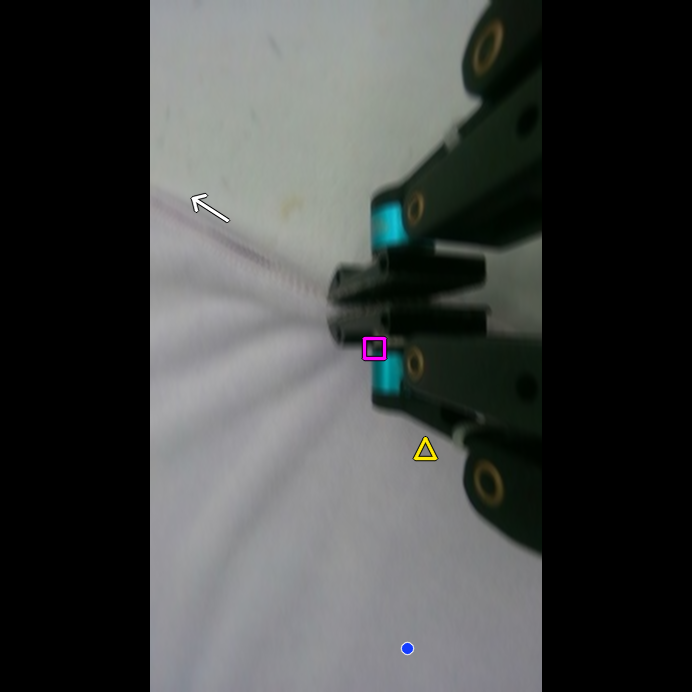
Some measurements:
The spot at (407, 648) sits 5.4 inches from the camera.
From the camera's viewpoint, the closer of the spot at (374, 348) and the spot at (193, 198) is the spot at (374, 348).
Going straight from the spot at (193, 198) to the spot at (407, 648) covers 7.9 inches.
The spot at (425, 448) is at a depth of 4.7 inches.
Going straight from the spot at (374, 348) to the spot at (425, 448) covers 2.1 inches.
